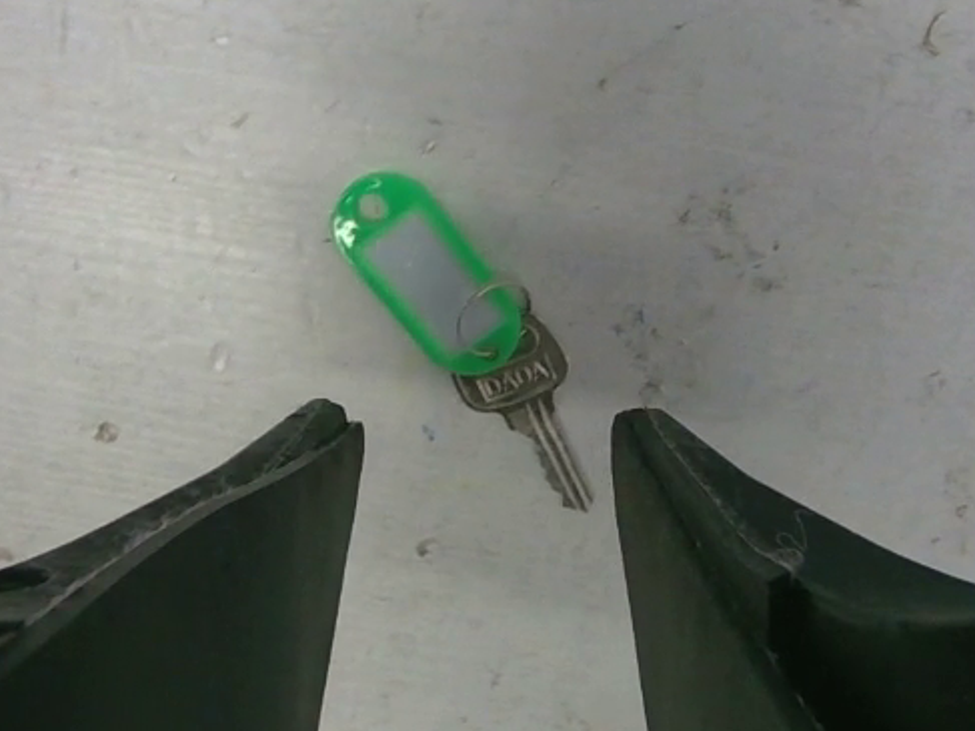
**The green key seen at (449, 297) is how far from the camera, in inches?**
It's 7 inches away.

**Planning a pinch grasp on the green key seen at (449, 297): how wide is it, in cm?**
Maybe 2 centimeters.

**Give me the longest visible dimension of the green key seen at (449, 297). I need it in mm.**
I'd say 49 millimeters.

